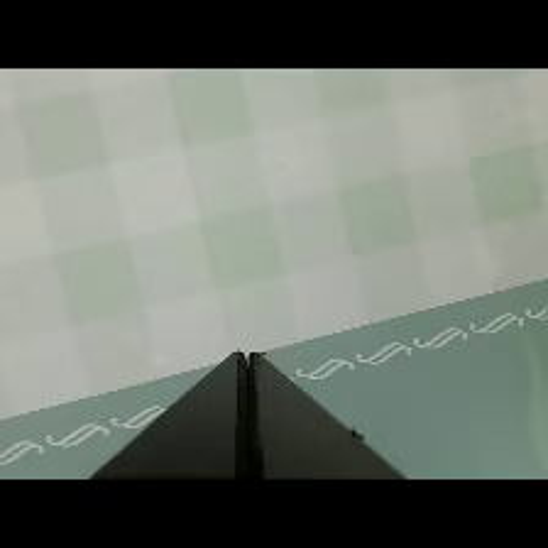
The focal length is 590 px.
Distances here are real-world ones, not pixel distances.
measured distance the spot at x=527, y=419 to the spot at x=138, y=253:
247mm.
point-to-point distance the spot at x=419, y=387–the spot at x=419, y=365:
13mm.
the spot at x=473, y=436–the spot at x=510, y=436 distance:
23mm.
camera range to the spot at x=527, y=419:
350mm.
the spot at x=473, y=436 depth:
346mm.
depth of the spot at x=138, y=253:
318mm.
